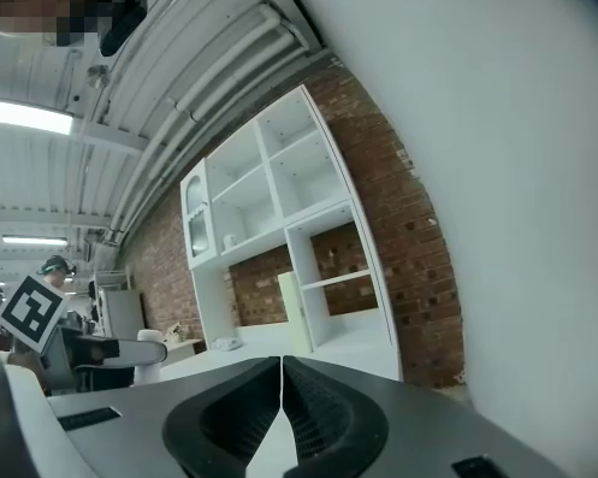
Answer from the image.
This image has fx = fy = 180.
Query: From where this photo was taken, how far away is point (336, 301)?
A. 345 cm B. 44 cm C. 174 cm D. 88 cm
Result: D
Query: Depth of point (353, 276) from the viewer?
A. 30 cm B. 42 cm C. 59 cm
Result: C
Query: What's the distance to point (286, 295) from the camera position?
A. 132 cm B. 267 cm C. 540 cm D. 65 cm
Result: D
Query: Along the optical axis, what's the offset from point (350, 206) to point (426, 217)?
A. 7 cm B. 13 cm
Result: B
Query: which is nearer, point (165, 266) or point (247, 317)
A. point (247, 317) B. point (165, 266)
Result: A
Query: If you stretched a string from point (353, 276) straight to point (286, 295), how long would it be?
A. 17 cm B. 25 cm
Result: B
